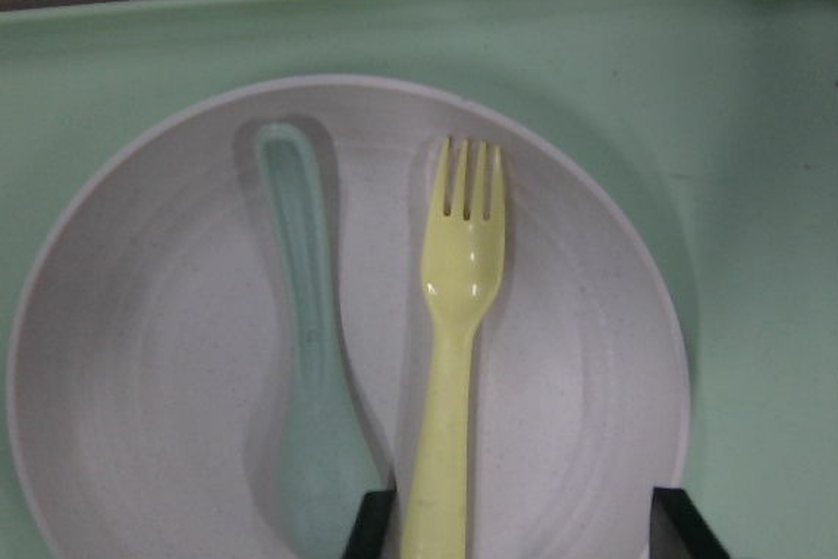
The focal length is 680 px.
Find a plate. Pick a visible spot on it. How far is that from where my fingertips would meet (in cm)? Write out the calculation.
Where the fingertips would meet: at (524, 530), depth ≈ 16.0 cm
Plate: at (151, 345), depth ≈ 21.7 cm
Forward = object depth - fingertip depth = 21.7 - 16.0 = 5.7 cm
Right of the fingertips ≈ -11.5 cm
Down from the fingertips ≈ -3.8 cm
Total distance = √(forward² + right² + down²) = √(5.7² + (-11.5)² + (-3.8)²) = 13.4 cm
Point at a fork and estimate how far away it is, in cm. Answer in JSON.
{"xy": [464, 235], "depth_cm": 20.8}
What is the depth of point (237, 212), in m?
0.211
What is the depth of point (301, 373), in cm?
21.9
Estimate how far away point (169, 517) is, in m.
0.224
